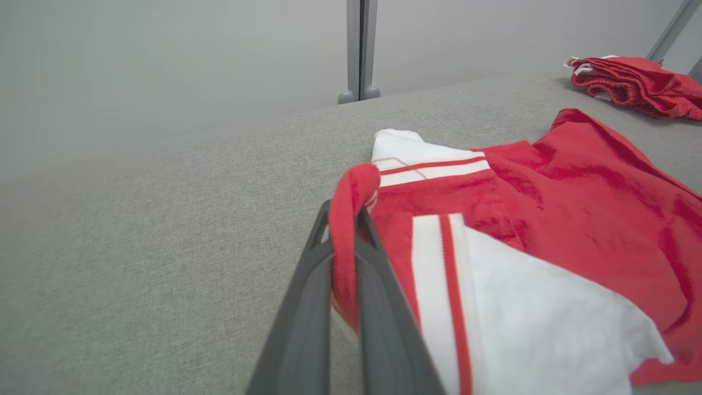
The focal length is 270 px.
How much extra depth does the surface at (420, 131) have over the surface at (208, 323)? [centimeters] Roughly is fine. Leave out the unit. -> 14
Work out how far the surface at (208, 323) is from the surface at (112, 208). [centimeters] Roughly is fine. Leave out the unit. -> 16
What is the distance between the surface at (555, 146) and the surface at (442, 175), measured point to point? [centimeters] Roughly is fine. Leave out the unit. -> 13
How far into the scene is the surface at (607, 240), counting from the camera? [centimeters] Roughly is fine. Leave out the unit. -> 17
At what distance from the camera does the surface at (555, 146) appear? [centimeters] Roughly is fine. Leave out the unit. -> 24
Tell me if the surface at (612, 230) is beyond 13 cm from the camera. Reply YES or NO. -> YES
closest to cam between the surface at (442, 175) and the surface at (112, 208)? -> surface at (442, 175)
